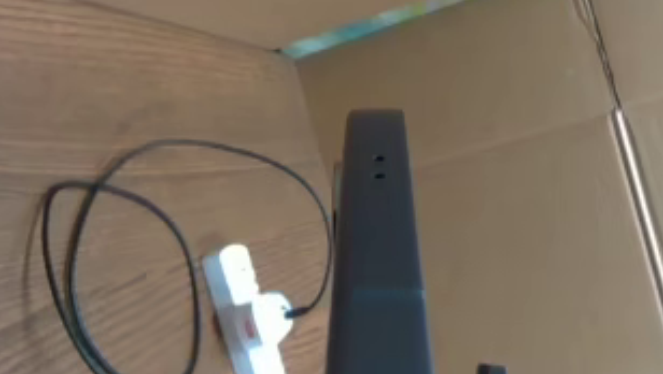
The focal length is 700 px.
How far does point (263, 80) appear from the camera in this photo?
97.8cm

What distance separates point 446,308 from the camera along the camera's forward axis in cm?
105.4

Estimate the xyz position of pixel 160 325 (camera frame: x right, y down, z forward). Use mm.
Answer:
(-151, 124, 636)

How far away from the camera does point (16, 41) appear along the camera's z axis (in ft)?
1.877

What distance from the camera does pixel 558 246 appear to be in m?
0.982

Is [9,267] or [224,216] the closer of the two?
[9,267]

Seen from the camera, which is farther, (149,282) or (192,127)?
(192,127)

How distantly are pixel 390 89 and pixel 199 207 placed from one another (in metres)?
0.418

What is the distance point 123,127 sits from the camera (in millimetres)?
667

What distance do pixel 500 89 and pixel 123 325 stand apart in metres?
0.630

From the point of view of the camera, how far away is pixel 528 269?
3.286 ft

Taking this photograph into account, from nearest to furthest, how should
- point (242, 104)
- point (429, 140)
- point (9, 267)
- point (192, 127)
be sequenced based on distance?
1. point (9, 267)
2. point (192, 127)
3. point (242, 104)
4. point (429, 140)

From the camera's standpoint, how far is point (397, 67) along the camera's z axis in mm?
1044

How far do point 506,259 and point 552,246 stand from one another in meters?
0.069

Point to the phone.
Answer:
[375,344]

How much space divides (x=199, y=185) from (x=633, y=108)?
1.936ft

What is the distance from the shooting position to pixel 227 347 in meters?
0.717

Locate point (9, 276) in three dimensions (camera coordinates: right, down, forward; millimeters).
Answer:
(-223, 62, 504)
